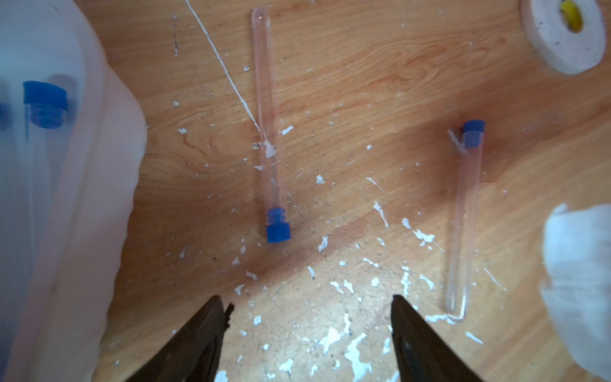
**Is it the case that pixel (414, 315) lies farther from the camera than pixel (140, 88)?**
no

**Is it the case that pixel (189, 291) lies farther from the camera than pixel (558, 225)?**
no

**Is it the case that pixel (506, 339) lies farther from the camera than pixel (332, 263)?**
yes

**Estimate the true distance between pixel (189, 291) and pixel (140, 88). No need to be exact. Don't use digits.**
thirteen centimetres

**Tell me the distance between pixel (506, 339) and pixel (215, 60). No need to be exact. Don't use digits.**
thirty-two centimetres

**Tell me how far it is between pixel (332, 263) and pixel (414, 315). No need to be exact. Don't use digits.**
eight centimetres

